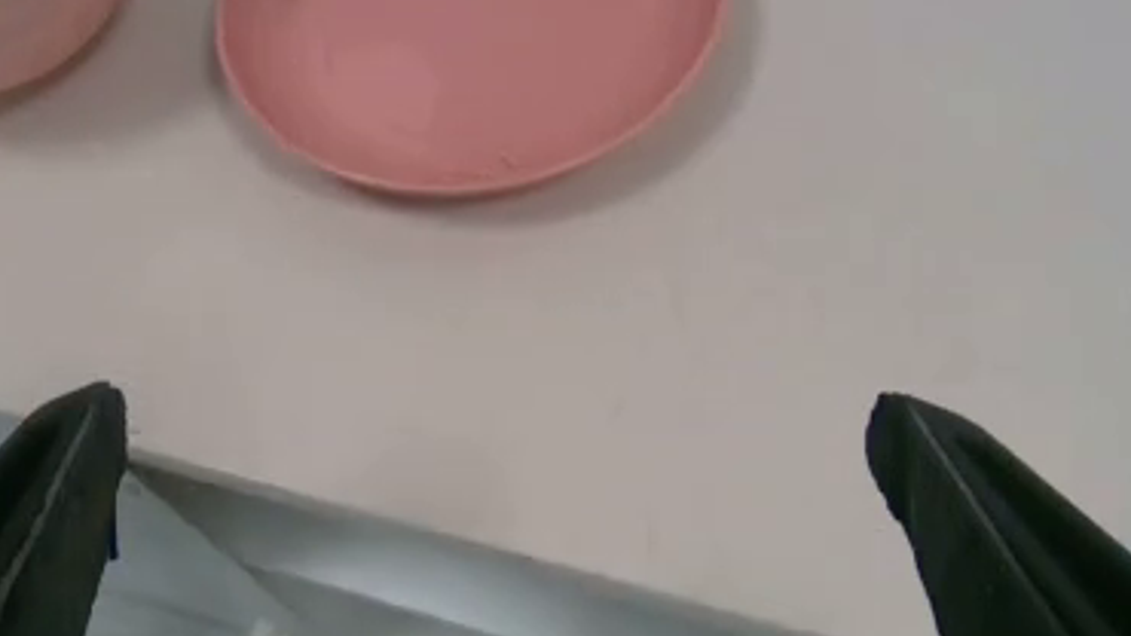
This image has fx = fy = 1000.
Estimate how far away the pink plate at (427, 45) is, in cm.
36.4
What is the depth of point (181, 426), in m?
0.333
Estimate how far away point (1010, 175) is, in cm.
34.9
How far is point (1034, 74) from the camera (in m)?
0.366
